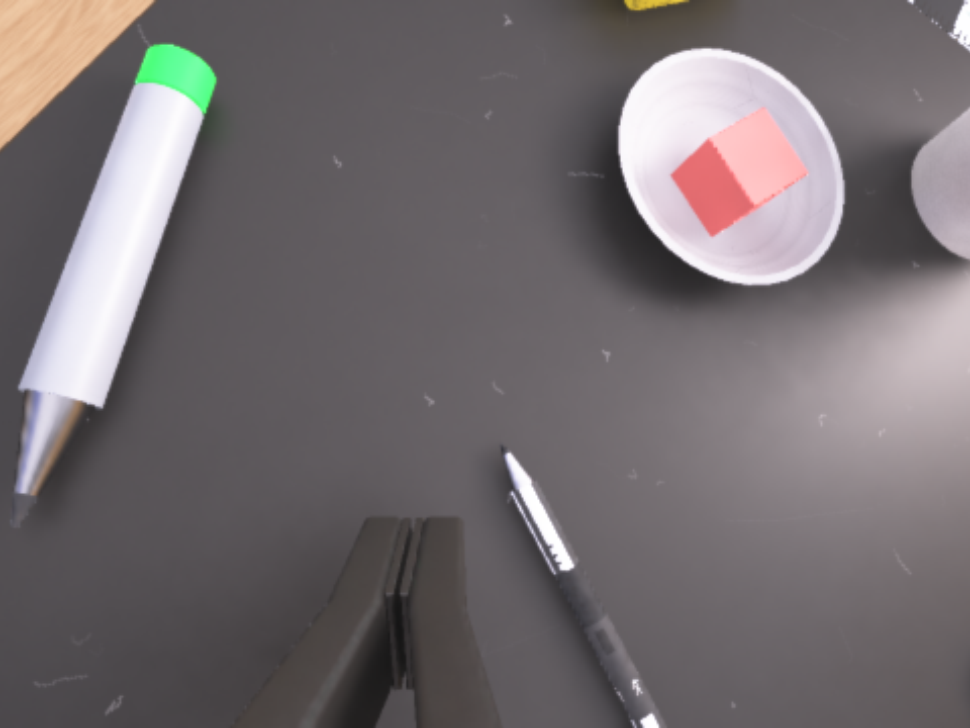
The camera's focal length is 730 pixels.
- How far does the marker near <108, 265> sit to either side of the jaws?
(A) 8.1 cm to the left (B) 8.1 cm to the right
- A
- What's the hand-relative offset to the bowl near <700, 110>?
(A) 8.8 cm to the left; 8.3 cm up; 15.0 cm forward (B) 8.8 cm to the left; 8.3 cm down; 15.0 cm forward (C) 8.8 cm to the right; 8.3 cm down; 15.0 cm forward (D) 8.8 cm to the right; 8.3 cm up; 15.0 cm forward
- D
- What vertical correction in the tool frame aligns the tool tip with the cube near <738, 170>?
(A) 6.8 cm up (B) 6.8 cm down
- A
